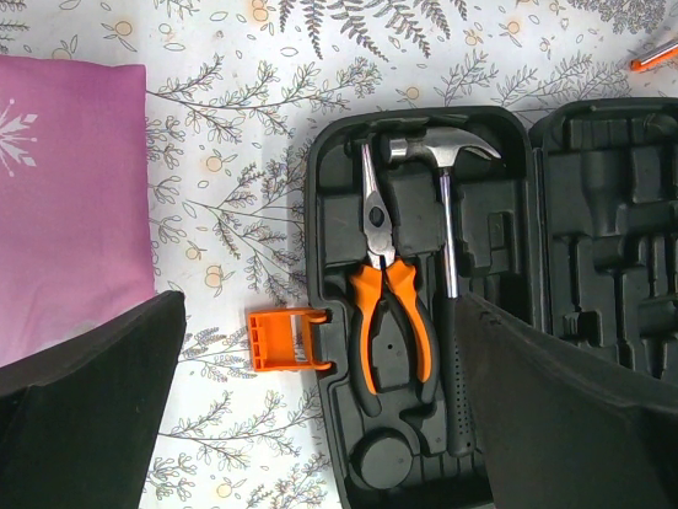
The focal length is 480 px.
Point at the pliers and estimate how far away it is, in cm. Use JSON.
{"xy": [377, 224], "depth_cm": 28.4}
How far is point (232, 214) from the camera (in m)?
0.287
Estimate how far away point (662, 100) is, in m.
0.316
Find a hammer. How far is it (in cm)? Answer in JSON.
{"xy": [440, 146], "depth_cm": 28.8}
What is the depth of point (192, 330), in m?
0.286
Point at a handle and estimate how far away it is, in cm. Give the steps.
Location: (366, 284)
Opposite edges: (364, 411), (366, 266)
Size in the image = sqrt((366 - 364)^2 + (411 - 266)^2) = 145 px
True size ≈ 8.8 cm
Depth = focal length * true size / size in the image = 480 * 8.8 / 145 = 29.1 cm
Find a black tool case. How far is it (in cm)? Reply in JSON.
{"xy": [587, 235], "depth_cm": 32.2}
